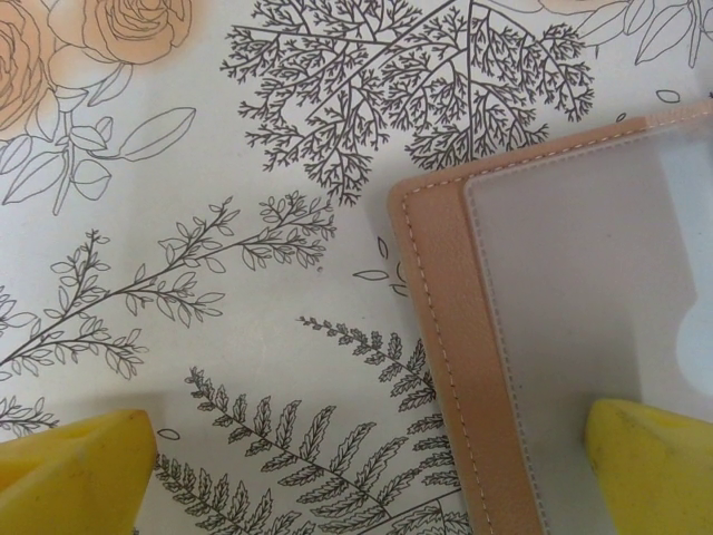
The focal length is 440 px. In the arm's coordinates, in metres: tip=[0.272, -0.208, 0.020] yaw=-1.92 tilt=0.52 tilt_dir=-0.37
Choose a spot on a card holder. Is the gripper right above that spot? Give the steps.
Card holder: at (558, 256)
Where the gripper would land: (368, 419)
Offset right in the image ≈ 0.045 m
Offset up in the image ≈ 0.037 m
Image right, in the arm's axes = (cos(yaw), sin(yaw)) = (cos(-1.92), sin(-1.92)) = (-0.342, -0.940)
Image up, in the arm's axes = (-sin(yaw), cos(yaw)) = (0.940, -0.342)
Move = offset right × image right + offset up × image up = 0.045 × (-0.342, -0.940) + 0.037 × (0.940, -0.342) = (0.019, -0.055) m
Target = tip + move = (0.272, -0.208) + (0.019, -0.055) = (0.291, -0.263) m
Length of the move = √(0.019² + (-0.055)²) = 0.058 m
Lined up (within 0.02 m)? 0.058 ≥ 0.02, so no
